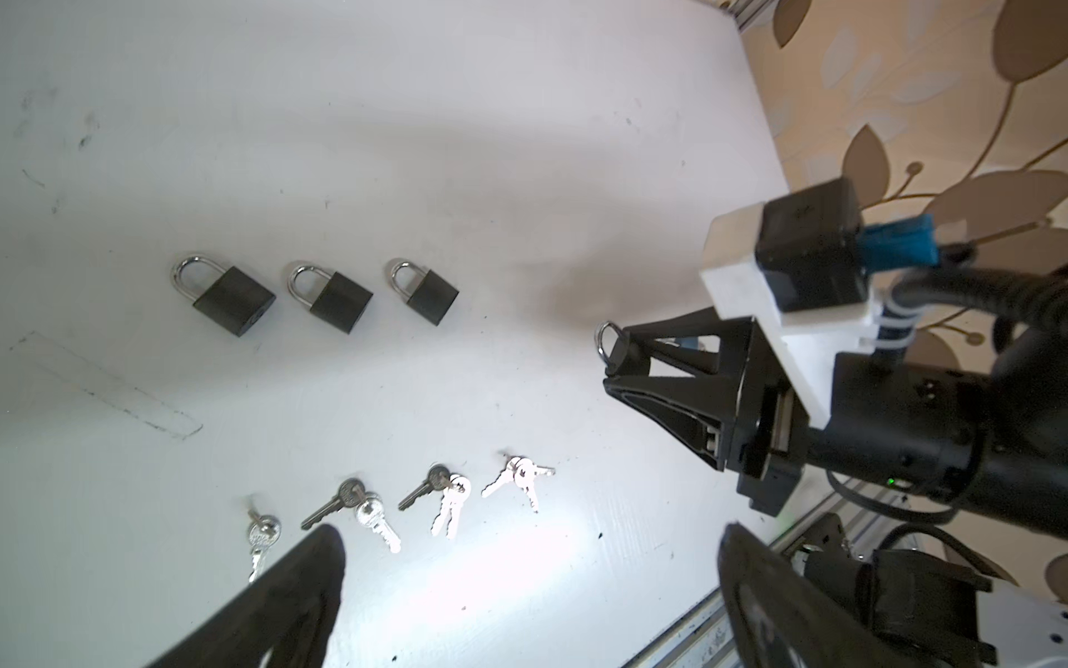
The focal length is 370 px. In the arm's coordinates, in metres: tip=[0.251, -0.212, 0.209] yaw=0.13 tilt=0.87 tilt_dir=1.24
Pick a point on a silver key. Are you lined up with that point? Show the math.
Silver key: at (369, 511)
Going straight down, the gripper lands at: (396, 488)
Gap right in the picture ≈ -0.016 m
Gap up in the picture ≈ -0.013 m
Picture right, in the arm's axes = (cos(yaw), sin(yaw)) = (cos(0.13), sin(0.13)) = (0.992, 0.130)
Picture up, in the arm's axes = (-sin(yaw), cos(yaw)) = (-0.130, 0.992)
Move = gap right * picture right + gap up * picture up = -0.016 * (0.992, 0.130) + (-0.013) * (-0.130, 0.992) = (-0.014, -0.015) m
Goal = tip + move = (0.251, -0.212) + (-0.014, -0.015) = (0.237, -0.227) m
Length of the move = sqrt((-0.014)^2 + (-0.015)^2) = 0.021 m
Lined up (within 0.02 m)? 0.021 >= 0.02, so no
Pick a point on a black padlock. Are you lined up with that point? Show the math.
Black padlock: at (235, 300)
Going straight down, the gripper lands at: (396, 488)
Gap right in the picture ≈ -0.107 m
Gap up in the picture ≈ 0.107 m
Picture right, in the arm's axes = (cos(yaw), sin(yaw)) = (cos(0.13), sin(0.13)) = (0.992, 0.130)
Picture up, in the arm's axes = (-sin(yaw), cos(yaw)) = (-0.130, 0.992)
Move = gap right * picture right + gap up * picture up = -0.107 * (0.992, 0.130) + 0.107 * (-0.130, 0.992) = (-0.120, 0.092) m
Goal = tip + move = (0.251, -0.212) + (-0.120, 0.092) = (0.131, -0.120) m
Length of the move = sqrt((-0.120)^2 + 0.092^2) = 0.151 m
Lined up (within 0.02 m)? 0.151 >= 0.02, so no
